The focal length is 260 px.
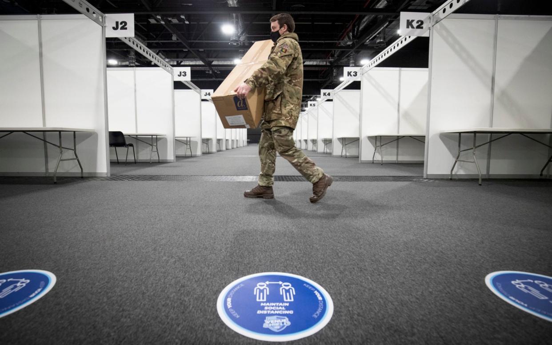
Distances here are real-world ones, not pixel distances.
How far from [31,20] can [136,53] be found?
29.7ft

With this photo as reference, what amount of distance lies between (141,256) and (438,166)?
4266 millimetres

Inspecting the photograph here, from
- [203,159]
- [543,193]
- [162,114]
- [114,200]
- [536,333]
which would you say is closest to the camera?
[536,333]

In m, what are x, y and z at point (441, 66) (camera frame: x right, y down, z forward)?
(2.50, -1.60, 3.91)

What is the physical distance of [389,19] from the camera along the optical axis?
7.52 meters

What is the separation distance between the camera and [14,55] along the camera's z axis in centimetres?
379

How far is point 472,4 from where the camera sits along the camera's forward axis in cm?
711

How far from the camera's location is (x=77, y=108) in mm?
3936

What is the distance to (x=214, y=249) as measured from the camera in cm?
132

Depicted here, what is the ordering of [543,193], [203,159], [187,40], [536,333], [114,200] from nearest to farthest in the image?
1. [536,333]
2. [114,200]
3. [543,193]
4. [203,159]
5. [187,40]

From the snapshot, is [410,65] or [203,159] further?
[410,65]

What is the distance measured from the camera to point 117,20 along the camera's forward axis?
4117mm

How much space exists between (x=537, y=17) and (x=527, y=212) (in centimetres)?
353

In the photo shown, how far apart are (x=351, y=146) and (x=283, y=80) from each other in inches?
304

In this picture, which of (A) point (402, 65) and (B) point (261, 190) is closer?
(B) point (261, 190)

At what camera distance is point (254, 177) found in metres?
4.06

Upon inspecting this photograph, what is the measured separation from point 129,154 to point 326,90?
775 centimetres

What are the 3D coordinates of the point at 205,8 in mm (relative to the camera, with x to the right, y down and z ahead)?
(-1911, -4443, 7008)

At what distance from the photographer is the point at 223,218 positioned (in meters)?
1.88

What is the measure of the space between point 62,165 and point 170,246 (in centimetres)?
394

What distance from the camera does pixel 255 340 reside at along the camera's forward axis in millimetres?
717

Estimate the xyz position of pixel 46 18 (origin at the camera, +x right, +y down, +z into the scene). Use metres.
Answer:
(-3.32, -2.24, 3.75)
